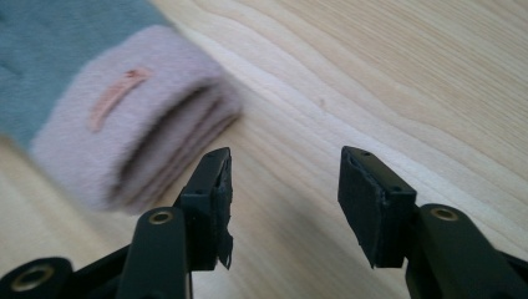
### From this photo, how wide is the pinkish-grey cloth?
8.0 centimetres

